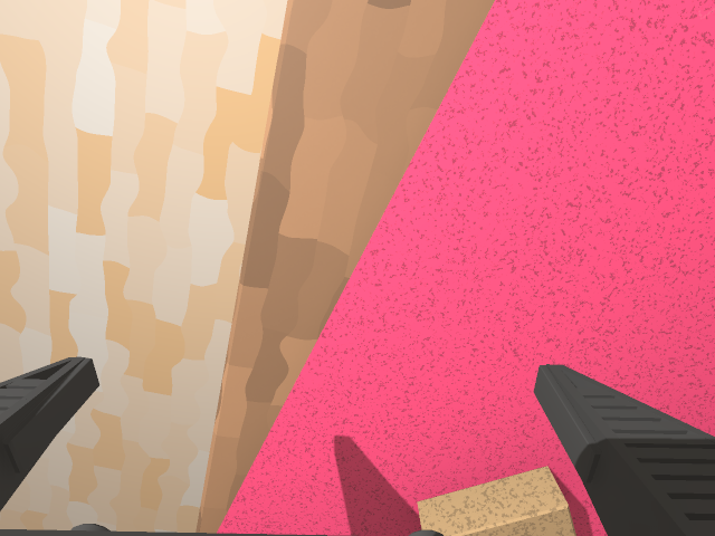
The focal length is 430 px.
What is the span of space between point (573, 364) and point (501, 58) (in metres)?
0.121

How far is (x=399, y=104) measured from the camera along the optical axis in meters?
0.139

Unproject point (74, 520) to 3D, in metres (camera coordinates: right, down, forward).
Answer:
(-0.791, 0.707, 1.189)

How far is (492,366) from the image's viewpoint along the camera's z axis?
17.4 cm

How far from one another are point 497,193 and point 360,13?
72mm

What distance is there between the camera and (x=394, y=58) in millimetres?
134

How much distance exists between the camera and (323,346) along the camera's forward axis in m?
0.170

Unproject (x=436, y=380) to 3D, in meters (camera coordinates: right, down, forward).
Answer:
(0.033, 0.046, 0.176)

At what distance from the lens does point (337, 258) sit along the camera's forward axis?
0.159 metres

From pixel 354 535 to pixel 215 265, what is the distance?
0.775m

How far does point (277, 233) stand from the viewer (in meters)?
0.155

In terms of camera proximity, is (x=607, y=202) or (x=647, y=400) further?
(x=647, y=400)

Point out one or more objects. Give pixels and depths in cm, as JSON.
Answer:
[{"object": "box", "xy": [502, 508], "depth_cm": 18.3}]

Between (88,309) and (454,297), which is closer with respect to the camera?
(454,297)

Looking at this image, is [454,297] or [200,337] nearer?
[454,297]

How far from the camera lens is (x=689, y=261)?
0.158 metres

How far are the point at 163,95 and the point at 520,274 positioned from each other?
81.8cm

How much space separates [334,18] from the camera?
0.425 feet
